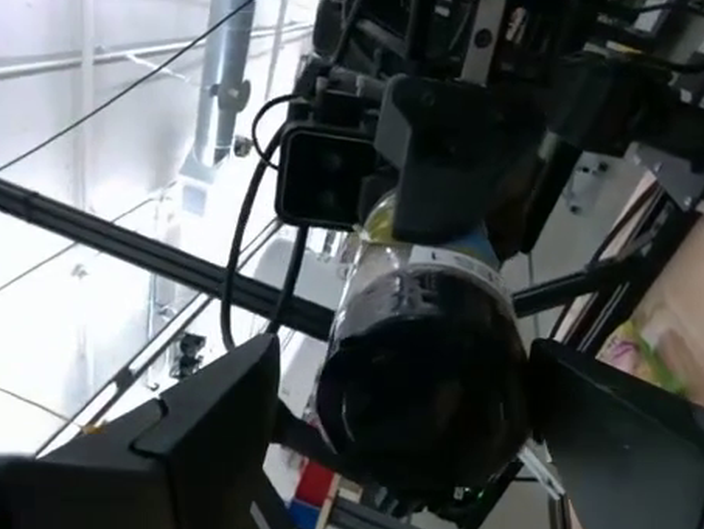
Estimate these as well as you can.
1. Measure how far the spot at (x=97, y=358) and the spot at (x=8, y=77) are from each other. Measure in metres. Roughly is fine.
About 1.94 metres.
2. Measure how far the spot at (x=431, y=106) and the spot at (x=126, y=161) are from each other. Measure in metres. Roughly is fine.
About 3.43 metres.
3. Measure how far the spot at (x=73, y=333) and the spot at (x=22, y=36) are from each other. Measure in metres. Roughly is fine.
About 1.78 metres.
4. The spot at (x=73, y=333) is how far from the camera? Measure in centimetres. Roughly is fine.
About 328 centimetres.
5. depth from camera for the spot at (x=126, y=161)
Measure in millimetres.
About 3225 millimetres.
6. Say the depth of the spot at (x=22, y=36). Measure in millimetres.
About 2382 millimetres.
